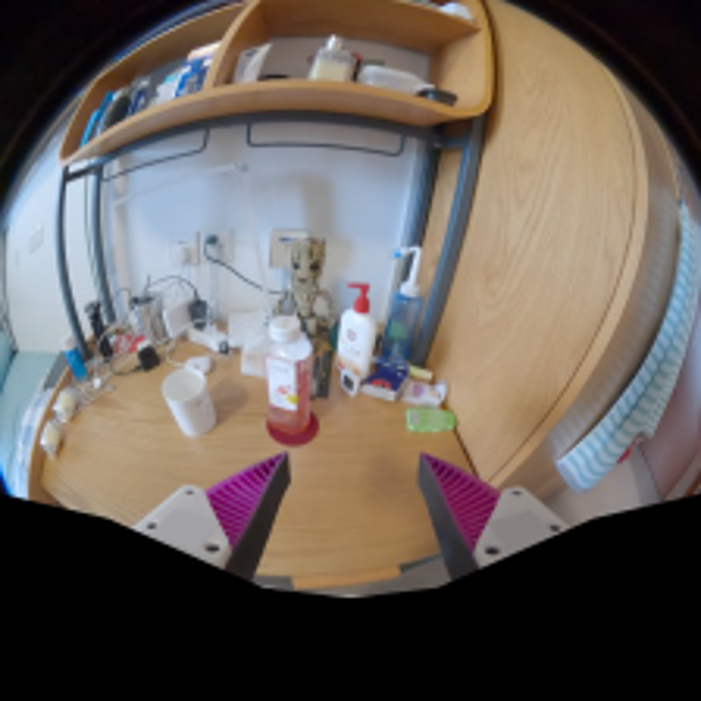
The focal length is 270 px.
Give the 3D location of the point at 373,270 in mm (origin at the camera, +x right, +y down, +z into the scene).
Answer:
(57, -199, 671)

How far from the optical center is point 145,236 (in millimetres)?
491

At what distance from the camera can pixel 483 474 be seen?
37.8 centimetres

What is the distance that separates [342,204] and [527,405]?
0.540 meters

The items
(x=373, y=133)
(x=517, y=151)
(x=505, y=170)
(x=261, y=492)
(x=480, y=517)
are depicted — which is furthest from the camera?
(x=373, y=133)

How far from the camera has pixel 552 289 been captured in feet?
0.842

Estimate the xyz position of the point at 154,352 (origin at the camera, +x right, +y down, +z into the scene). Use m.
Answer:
(-0.422, 0.005, 0.476)

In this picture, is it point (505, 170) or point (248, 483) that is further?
point (505, 170)

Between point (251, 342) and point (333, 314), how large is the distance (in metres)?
0.178

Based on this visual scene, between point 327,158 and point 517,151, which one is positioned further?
point 327,158

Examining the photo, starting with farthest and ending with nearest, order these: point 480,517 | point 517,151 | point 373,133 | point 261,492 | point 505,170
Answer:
point 373,133 > point 505,170 > point 517,151 > point 261,492 > point 480,517

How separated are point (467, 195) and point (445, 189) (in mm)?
112

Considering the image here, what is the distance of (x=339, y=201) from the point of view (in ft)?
1.821

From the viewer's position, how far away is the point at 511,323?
0.336 metres

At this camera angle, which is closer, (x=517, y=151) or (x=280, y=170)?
(x=517, y=151)

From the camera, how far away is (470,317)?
435mm

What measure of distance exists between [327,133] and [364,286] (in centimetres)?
37.0

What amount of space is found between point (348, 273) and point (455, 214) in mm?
321

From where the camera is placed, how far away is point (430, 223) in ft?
1.806

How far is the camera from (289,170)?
49.2cm

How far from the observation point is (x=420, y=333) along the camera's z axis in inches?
22.15

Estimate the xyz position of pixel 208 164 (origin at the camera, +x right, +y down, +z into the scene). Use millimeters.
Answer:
(-318, -412, 436)

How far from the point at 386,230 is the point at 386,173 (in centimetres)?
14.1
